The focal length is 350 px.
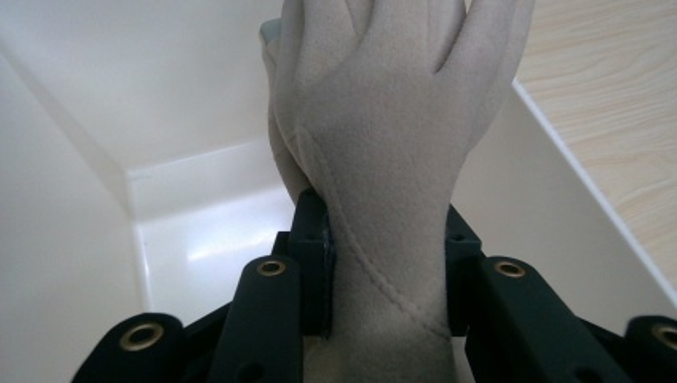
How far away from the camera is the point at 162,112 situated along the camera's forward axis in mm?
243

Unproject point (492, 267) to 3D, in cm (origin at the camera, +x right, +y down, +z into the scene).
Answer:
(3.3, 1.6, 7.4)

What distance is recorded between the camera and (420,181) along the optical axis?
0.085 metres

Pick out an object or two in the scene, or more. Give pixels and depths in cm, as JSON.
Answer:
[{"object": "beige glove", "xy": [384, 160], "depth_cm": 8.6}]

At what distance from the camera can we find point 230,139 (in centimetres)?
28.1

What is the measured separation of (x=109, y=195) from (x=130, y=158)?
35 mm

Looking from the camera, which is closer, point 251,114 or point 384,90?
point 384,90

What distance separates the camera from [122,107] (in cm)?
23.1

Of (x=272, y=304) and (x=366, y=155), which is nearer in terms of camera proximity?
(x=272, y=304)

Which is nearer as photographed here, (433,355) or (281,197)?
(433,355)

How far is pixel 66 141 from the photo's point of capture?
213 mm

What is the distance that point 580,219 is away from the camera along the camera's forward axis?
24.7cm

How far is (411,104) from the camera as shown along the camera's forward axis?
8.8 centimetres

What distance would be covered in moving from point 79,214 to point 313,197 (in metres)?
0.188

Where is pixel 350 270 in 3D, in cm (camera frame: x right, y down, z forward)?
(0.3, 1.8, 8.0)

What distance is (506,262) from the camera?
7.6 centimetres

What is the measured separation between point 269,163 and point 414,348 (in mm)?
232
